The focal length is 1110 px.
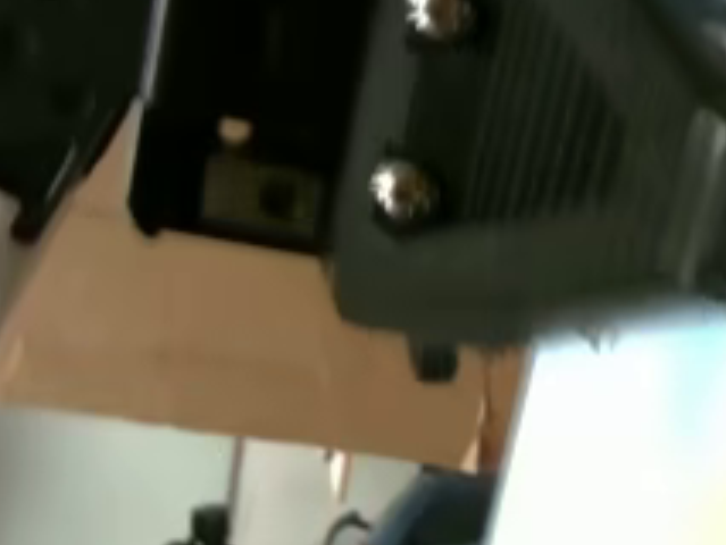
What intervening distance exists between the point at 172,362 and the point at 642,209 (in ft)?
2.660

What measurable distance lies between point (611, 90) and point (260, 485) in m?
3.817

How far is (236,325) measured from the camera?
0.875 m

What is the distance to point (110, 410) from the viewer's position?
895mm

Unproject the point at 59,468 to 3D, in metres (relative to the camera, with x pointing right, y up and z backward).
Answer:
(-0.985, -0.670, -4.010)

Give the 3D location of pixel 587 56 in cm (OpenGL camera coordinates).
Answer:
(2.1, 2.0, -10.4)

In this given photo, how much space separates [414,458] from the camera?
2.919 ft

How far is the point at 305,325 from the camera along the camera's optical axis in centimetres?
87.1

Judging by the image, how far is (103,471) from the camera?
13.100 ft

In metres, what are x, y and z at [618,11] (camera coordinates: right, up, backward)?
(0.023, 0.024, -0.100)

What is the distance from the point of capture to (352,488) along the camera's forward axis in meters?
3.793

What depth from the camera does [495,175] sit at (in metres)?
0.120

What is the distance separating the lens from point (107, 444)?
4.007 metres

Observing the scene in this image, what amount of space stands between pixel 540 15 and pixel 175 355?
0.792 meters

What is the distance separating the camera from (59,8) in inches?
8.61

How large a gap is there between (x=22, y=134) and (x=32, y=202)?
0.043 ft
